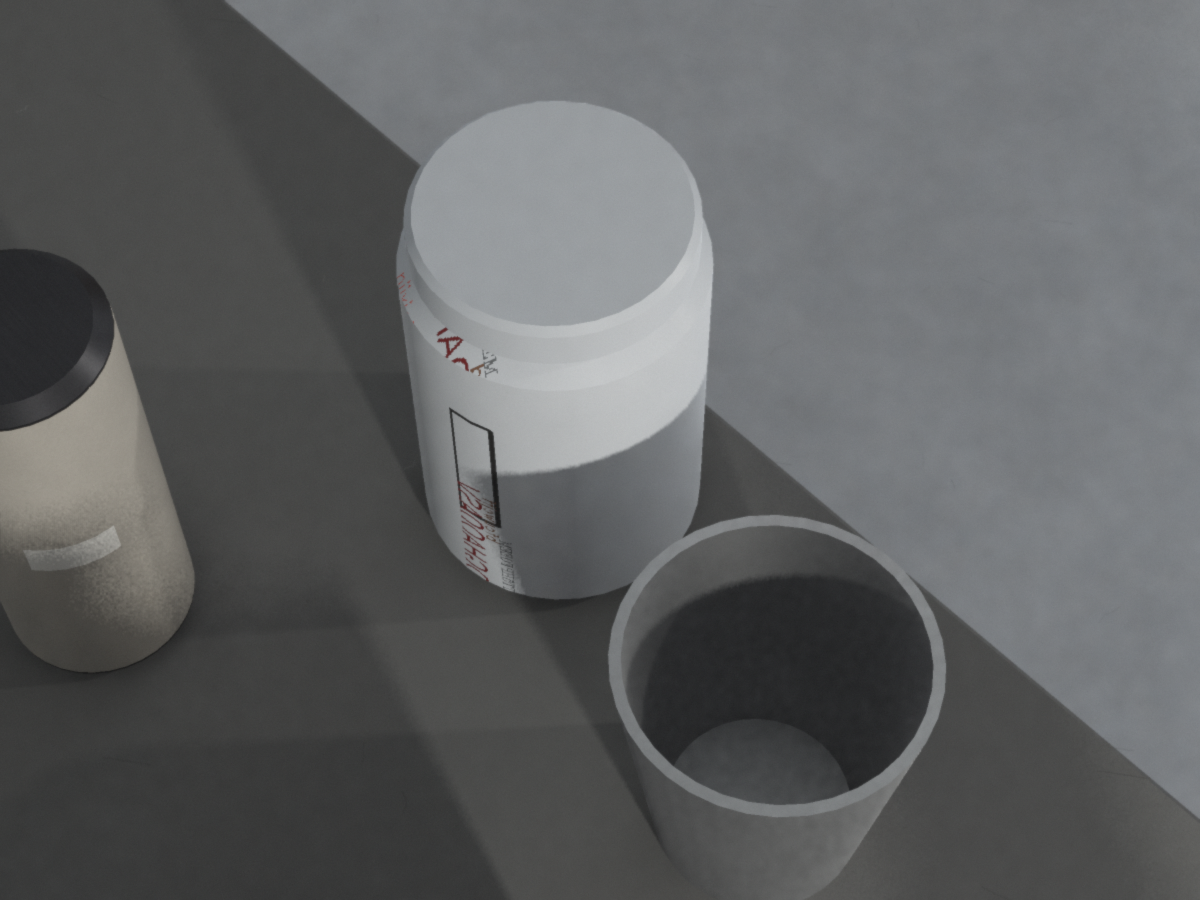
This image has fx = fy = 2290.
| the cup @ x=772, y=699 → the can @ x=80, y=479 length | 0.195 m |
| distance from the spot at pixel x=760, y=73 to the jar @ x=557, y=344 | 1.083 m |
| sensor-to-can @ x=80, y=479 distance | 0.562 m |
| the cup @ x=772, y=699 depth estimate | 0.624 m |
